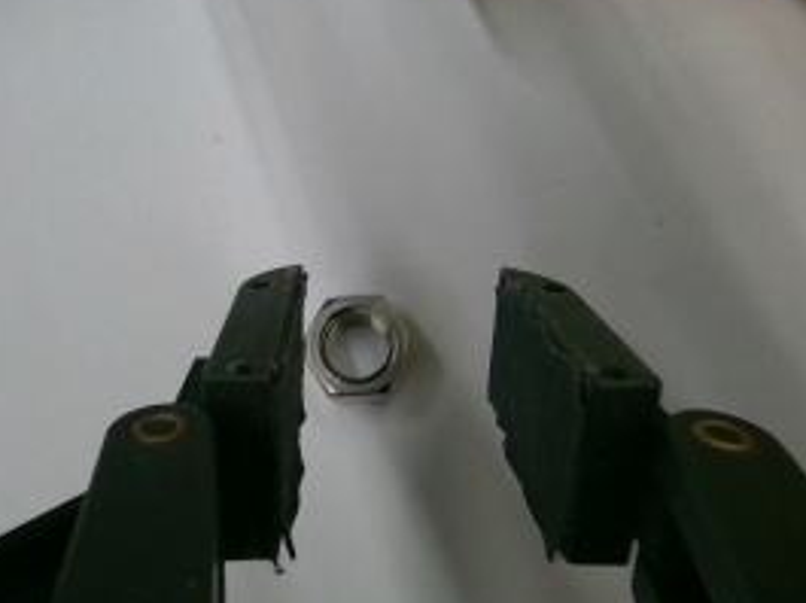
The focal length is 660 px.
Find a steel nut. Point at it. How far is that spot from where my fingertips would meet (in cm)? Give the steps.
Where the fingertips would meet: pixel (385, 309), depth ≈ 11.2 cm
Steel nut: pixel (345, 312), depth ≈ 14.1 cm
Ahead = object depth - fingertip depth = 14.1 - 11.2 = 2.9 cm
Right of the fingertips ≈ -0.6 cm
Down from the fingertips ≈ 0.2 cm
Total distance = √(ahead² + right² + down²) = √(2.9² + (-0.6)² + 0.2²) = 3.0 cm
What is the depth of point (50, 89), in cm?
17.4
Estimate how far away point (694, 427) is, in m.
0.068
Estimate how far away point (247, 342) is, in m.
0.079
